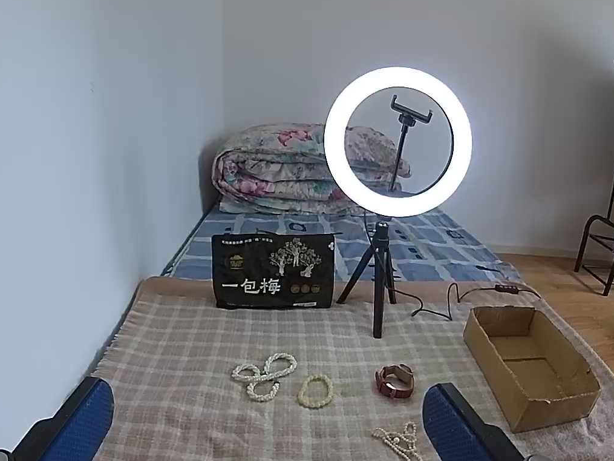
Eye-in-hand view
I'm about to grab the black bag @ (258, 269). How wide is it? Measure in millimetres. Digits only.
143
How long is the black bag @ (258, 269) at its longest point? Measure in millimetres. Digits only.
235
From this vantage point, how far off is the black bag @ (258, 269)? Measure in millimetres. Digits only.
714
